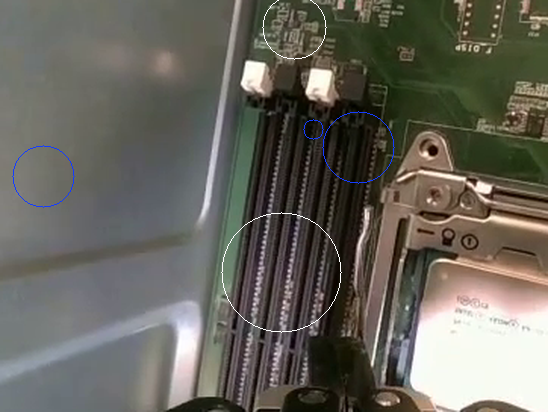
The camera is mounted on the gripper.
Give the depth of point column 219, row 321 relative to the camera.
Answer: 20 cm
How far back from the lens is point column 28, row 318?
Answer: 14 cm
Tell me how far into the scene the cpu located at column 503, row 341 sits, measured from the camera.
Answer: 15 cm
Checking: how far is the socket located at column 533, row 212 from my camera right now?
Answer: 15 cm
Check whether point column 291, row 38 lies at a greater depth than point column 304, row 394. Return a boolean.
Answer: true
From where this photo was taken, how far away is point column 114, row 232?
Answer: 15 cm
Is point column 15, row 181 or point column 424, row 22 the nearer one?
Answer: point column 15, row 181
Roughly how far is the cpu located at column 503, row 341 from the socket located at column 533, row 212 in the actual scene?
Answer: 3 cm
